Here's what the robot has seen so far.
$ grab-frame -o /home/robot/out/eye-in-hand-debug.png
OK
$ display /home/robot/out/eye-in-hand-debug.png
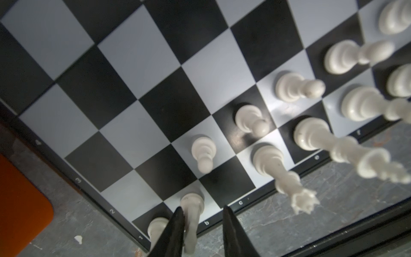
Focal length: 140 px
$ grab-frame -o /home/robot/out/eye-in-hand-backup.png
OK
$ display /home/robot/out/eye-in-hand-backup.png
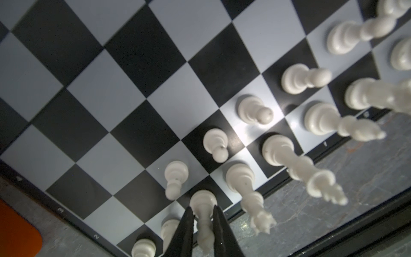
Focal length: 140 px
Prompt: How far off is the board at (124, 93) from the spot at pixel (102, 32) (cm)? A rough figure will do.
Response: 3 centimeters

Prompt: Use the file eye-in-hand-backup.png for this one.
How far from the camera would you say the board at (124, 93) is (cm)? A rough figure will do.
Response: 8 centimeters

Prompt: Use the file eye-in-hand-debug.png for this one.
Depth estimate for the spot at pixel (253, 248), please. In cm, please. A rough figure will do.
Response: 6 centimeters

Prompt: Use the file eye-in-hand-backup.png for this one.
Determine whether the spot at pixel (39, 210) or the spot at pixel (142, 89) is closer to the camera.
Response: the spot at pixel (142, 89)

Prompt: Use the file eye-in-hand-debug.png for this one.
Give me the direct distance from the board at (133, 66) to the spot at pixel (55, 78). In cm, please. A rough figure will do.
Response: 4 centimeters

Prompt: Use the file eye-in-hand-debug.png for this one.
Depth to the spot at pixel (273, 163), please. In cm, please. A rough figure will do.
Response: 9 centimeters

